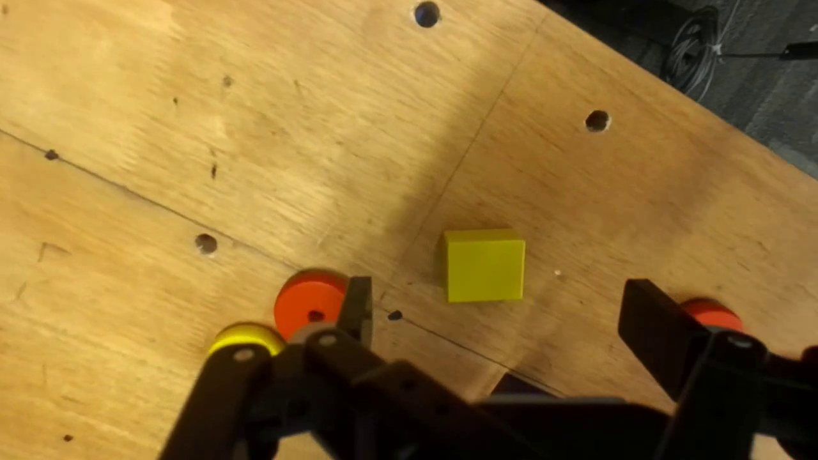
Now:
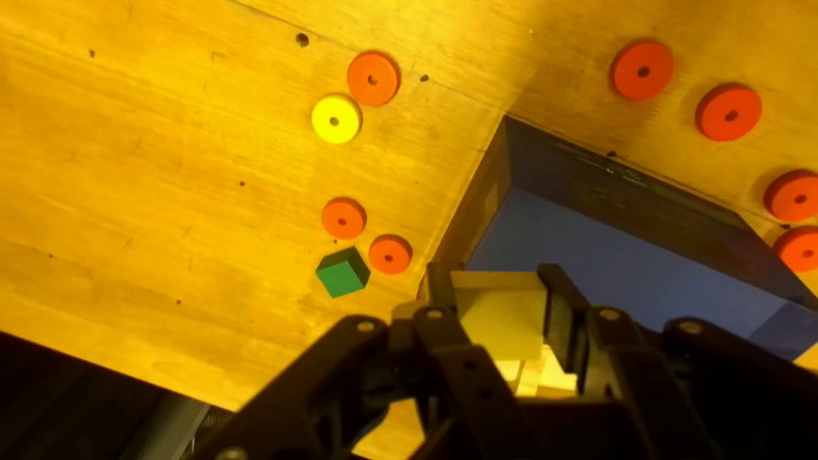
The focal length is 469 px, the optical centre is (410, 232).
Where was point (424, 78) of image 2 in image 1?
[395, 315]
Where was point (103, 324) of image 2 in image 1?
out of view
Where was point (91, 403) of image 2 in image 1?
out of view
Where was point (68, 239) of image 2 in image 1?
out of view
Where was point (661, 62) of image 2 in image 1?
hidden
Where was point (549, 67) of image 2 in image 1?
[577, 319]
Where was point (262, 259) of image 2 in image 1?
out of view
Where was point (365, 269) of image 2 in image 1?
out of view
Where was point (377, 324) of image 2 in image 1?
on the gripper
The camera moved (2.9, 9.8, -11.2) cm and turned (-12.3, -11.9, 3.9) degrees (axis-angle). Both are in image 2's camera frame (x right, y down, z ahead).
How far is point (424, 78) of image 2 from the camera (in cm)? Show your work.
Same point in image 1: (395, 315)
Lens distortion: small
With the camera's turn undone = (395, 315) rotated by (12.3, 11.9, -3.9) degrees = (495, 211)
Disparity in y = 211 − 78 = 133 px
Pixels from centre = 211 − 232 = -21 px
Depth = (focal length × move down − pixels from centre × move ahead) / disparity = (469 × 9.8 − (-21) × (-11.2)) / 133 = (4596.2 − 235.2) / 133 = 4361 / 133 = 32.8 cm
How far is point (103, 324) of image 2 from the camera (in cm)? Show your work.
Same point in image 1: out of view, so can't triangulate
Depth ≈ 51.2 cm
